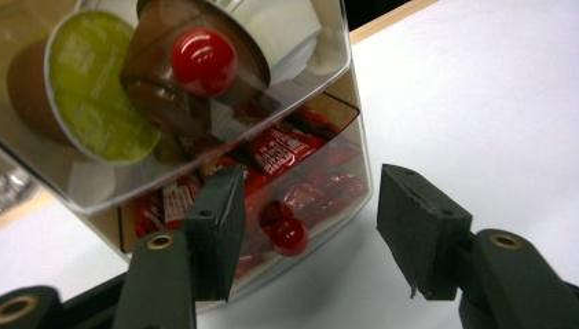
Question: So which is further, the surface at (61, 88) or the surface at (542, 81)?
A. the surface at (542, 81) B. the surface at (61, 88)
Answer: A

Question: Who's farther from the camera here, the surface at (288, 267) or the surface at (32, 54)?
A. the surface at (288, 267) B. the surface at (32, 54)
Answer: A

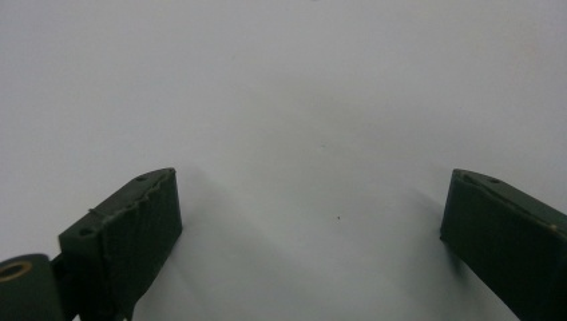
Question: So which is further, the surface at (439, 206) or the surface at (19, 104)?
A. the surface at (19, 104) B. the surface at (439, 206)
Answer: A

Question: Who's farther from the camera here, the surface at (336, 298) or the surface at (127, 145)?
A. the surface at (336, 298) B. the surface at (127, 145)
Answer: B

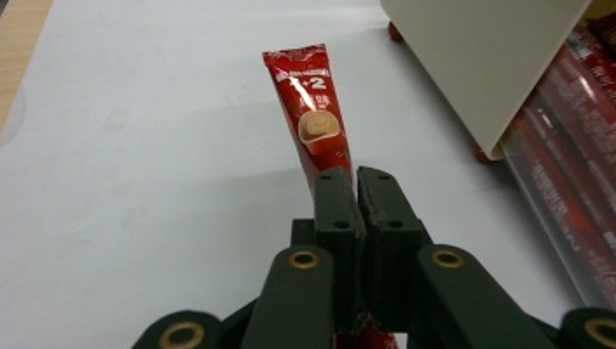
Question: So which is further, the surface at (451, 253) or the surface at (428, 56)?
A. the surface at (428, 56) B. the surface at (451, 253)
Answer: A

Question: Who's farther from the camera here, the surface at (89, 18) or the surface at (175, 189)?
A. the surface at (175, 189) B. the surface at (89, 18)
Answer: B

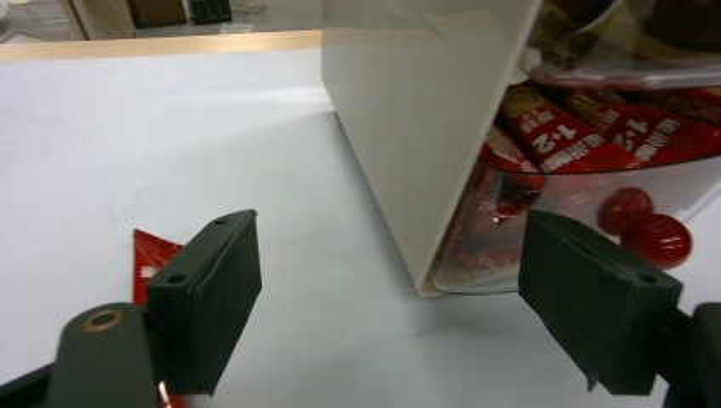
Question: So which is further, the surface at (147, 264) or the surface at (376, 255)?
A. the surface at (147, 264) B. the surface at (376, 255)
Answer: B

